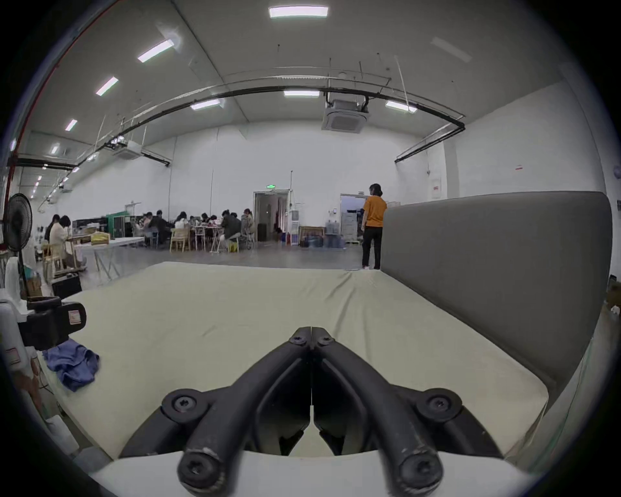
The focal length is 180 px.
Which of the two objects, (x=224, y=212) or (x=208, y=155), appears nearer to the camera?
(x=224, y=212)

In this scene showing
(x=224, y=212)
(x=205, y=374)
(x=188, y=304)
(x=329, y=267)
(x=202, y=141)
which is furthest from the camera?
(x=202, y=141)

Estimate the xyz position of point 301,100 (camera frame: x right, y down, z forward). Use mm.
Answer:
(-315, -5263, 5167)

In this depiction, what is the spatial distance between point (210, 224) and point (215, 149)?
4.16 metres

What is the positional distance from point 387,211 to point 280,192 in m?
6.20

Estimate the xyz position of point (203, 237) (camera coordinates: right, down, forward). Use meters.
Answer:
(-3.201, -0.349, 4.910)

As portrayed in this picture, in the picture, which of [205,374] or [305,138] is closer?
[205,374]

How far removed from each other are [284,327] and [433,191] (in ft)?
28.40

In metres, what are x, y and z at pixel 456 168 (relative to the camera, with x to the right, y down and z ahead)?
(6.125, -3.342, 5.601)

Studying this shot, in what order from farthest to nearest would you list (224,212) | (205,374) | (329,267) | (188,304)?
(224,212) > (329,267) > (188,304) > (205,374)

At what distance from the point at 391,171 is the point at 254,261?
6639 mm

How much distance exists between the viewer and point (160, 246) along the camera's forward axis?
4782 mm

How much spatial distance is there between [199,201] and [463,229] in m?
8.45

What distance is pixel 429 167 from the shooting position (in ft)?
22.02

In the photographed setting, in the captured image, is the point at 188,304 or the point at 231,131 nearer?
the point at 188,304

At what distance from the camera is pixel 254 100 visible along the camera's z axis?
16.312 ft

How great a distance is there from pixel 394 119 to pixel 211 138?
25.755 feet

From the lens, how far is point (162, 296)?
71.1 centimetres

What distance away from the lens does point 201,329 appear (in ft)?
1.69

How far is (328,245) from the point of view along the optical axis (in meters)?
6.51

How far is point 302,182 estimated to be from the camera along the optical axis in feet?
22.71

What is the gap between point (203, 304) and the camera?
0.70 metres

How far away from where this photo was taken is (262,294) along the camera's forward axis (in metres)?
0.89
